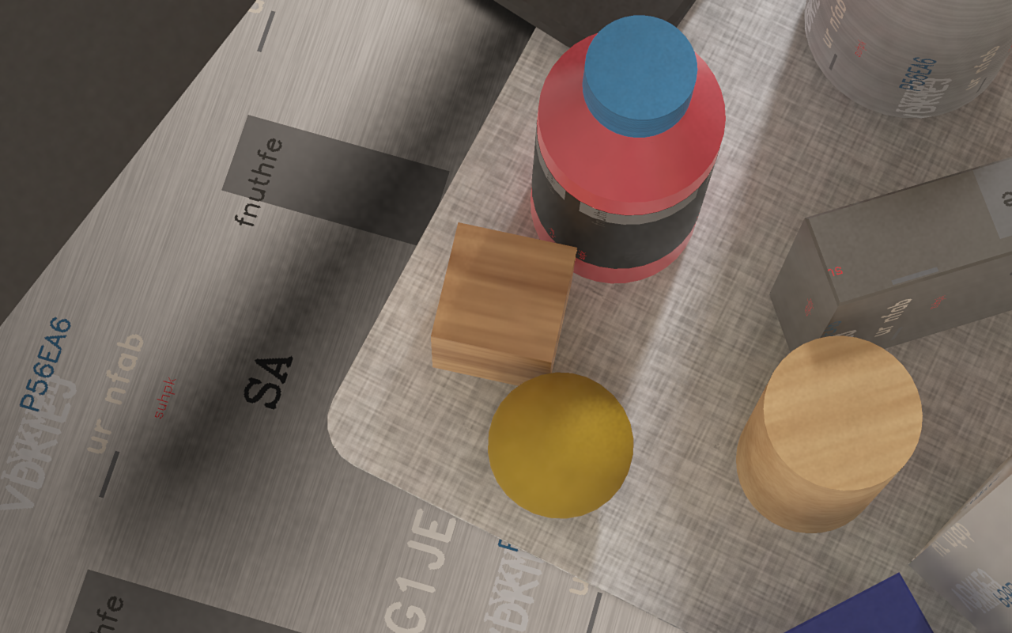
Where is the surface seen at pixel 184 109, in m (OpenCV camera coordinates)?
(-0.102, -0.066, 0.669)

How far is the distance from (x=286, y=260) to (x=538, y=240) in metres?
0.09

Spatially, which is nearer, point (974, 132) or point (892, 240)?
point (892, 240)

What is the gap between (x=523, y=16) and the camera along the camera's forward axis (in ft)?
2.21

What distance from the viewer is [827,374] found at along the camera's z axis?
58.2cm

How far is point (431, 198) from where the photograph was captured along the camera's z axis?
26.07 inches

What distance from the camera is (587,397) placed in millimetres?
602

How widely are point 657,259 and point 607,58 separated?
0.316 feet

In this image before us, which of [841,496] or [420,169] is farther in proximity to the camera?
[420,169]

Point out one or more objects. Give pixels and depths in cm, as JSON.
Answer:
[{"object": "block", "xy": [501, 305], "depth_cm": 61.5}, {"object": "ball", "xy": [560, 445], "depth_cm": 59.5}]

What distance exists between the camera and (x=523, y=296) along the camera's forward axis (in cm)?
61.6

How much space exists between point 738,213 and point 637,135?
0.10 metres

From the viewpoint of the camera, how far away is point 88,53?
1.606 feet

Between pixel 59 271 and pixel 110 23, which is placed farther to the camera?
pixel 59 271

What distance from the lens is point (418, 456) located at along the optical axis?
63.6 cm

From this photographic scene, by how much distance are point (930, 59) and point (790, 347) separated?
3.81 inches

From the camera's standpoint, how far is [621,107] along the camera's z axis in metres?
0.56

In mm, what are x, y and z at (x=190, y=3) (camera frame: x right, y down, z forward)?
(-79, -78, 528)
